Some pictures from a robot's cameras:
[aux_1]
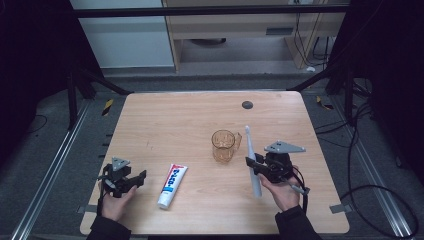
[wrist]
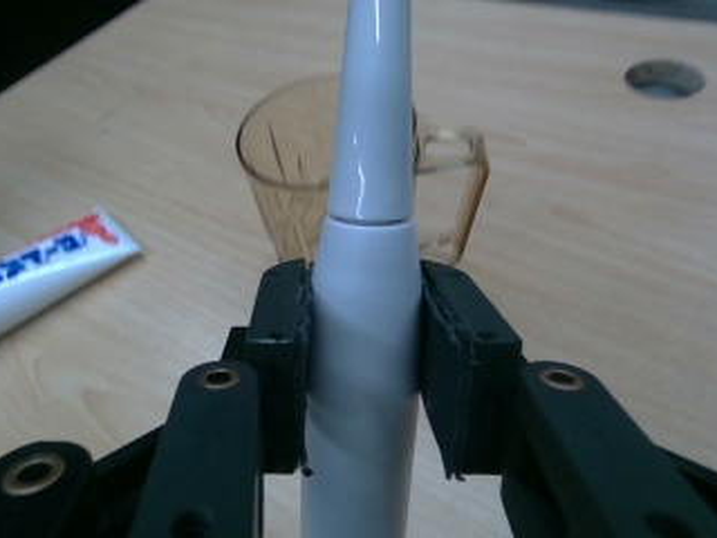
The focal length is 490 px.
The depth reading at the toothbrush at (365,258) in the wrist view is 8.6 centimeters.
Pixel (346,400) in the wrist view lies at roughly 9.0 centimeters from the camera.
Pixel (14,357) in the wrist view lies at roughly 26.9 centimeters from the camera.
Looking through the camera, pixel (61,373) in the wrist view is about 26.0 centimeters away.
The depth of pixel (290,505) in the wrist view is 20.9 centimeters.
